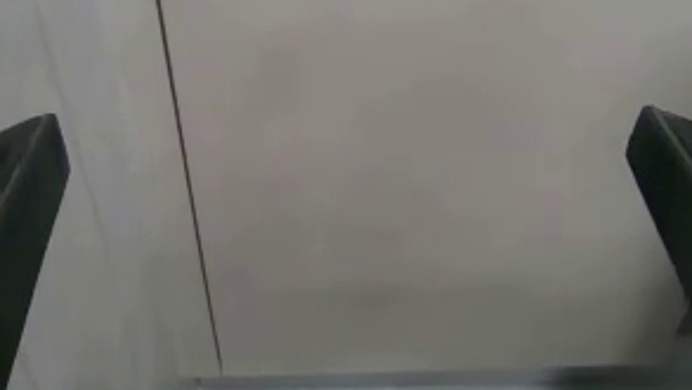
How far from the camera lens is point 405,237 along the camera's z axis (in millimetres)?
611

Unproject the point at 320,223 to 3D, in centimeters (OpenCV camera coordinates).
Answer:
(-2.0, 2.1, 59.1)

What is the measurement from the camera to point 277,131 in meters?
0.521

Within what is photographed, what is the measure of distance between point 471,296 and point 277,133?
25.0 centimetres

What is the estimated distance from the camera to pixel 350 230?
601mm

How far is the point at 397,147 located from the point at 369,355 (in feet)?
0.840

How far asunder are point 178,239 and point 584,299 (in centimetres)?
35.0

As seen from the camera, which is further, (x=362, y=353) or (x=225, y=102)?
(x=362, y=353)

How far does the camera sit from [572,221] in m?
0.608

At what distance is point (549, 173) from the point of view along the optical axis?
57.0cm

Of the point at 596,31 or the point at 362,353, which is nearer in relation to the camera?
the point at 596,31

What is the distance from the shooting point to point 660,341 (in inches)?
29.09

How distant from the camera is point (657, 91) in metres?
0.523

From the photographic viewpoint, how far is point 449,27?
18.66 inches

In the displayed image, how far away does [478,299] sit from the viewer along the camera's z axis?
0.677 metres

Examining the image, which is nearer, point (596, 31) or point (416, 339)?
point (596, 31)

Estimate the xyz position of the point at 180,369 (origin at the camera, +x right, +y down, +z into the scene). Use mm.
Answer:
(-145, 152, 675)

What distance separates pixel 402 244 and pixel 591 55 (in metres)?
0.207

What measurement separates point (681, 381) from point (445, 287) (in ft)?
1.024

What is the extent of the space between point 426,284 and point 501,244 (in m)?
0.075

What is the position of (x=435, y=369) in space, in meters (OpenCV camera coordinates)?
(0.084, 0.165, 0.748)
